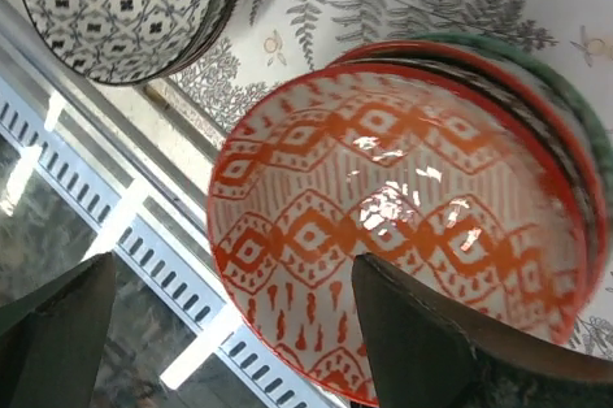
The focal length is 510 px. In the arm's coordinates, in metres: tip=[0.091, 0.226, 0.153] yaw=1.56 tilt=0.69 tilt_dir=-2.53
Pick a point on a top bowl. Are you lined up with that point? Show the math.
Top bowl: pixel (382, 159)
Going straight down, the gripper lands at: (302, 184)
Gap right in the picture: about 0.029 m
Gap up in the picture: about 0.011 m
Picture right, in the arm's axes = (cos(yaw), sin(yaw)) = (cos(1.56), sin(1.56)) = (0.011, 1.000)
Picture up, in the arm's axes = (-sin(yaw), cos(yaw)) = (-1.000, 0.011)
Move = gap right * picture right + gap up * picture up = 0.029 * (0.011, 1.000) + 0.011 * (-1.000, 0.011) = (-0.011, 0.029) m
New position = tip + move = (0.091, 0.226) + (-0.011, 0.029) = (0.080, 0.255) m
Length of the move = sqrt((-0.011)^2 + 0.029^2) = 0.031 m
Lined up (within 0.02 m)? 0.031 >= 0.02, so no
